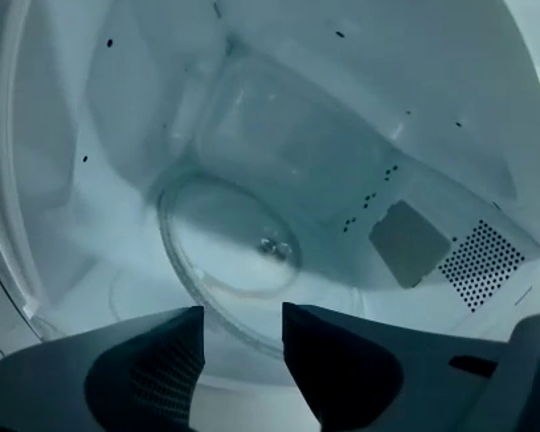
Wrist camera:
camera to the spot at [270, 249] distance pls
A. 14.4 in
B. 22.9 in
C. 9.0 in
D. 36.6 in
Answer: C. 9.0 in
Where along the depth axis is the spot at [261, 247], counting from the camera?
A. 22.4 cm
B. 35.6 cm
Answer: A. 22.4 cm
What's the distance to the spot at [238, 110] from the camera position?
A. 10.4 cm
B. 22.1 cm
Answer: B. 22.1 cm
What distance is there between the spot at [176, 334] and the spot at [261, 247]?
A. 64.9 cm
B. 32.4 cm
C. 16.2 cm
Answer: C. 16.2 cm
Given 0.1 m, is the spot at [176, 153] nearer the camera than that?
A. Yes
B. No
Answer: B. No
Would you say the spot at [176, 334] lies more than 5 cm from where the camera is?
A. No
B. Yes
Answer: B. Yes
